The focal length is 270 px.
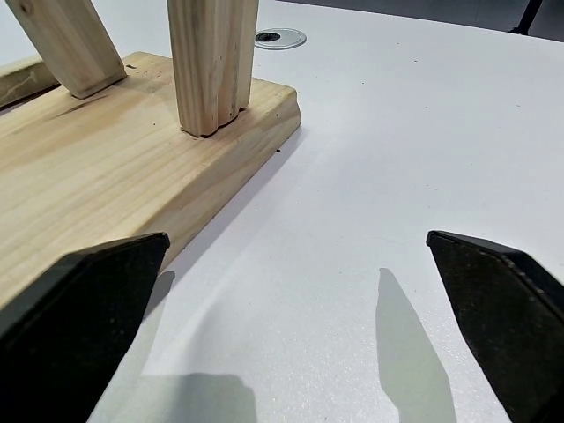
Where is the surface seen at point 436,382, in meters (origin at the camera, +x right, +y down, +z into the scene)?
(0.052, 0.057, 0.096)

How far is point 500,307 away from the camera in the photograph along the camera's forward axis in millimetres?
67

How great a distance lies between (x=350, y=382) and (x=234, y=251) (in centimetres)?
7.4

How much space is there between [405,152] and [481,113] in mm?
77

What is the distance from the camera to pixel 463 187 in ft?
0.51

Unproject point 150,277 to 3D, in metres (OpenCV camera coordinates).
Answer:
(-0.047, 0.017, 0.089)

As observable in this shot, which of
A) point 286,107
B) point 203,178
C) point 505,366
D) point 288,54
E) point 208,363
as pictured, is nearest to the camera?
point 505,366

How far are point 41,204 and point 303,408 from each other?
5.58 inches

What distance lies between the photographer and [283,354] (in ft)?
0.34

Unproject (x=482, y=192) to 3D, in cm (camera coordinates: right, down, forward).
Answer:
(10.9, -1.8, 15.3)

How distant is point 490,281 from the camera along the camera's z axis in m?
0.07

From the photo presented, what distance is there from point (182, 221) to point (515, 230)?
0.17 meters

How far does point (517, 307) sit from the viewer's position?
6.2cm

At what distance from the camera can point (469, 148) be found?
6.84 inches

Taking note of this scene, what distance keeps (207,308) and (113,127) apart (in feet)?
0.41

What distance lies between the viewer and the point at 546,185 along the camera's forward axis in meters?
0.15

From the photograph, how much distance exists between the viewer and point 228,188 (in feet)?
0.50

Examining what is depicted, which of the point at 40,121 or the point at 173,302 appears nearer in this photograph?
the point at 173,302

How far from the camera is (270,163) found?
0.566 ft

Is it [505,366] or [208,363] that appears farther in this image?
[208,363]

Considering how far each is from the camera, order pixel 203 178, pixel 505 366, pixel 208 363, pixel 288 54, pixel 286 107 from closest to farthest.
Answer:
1. pixel 505 366
2. pixel 208 363
3. pixel 203 178
4. pixel 286 107
5. pixel 288 54

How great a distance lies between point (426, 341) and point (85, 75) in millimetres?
251

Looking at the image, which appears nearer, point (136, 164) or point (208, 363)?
point (208, 363)
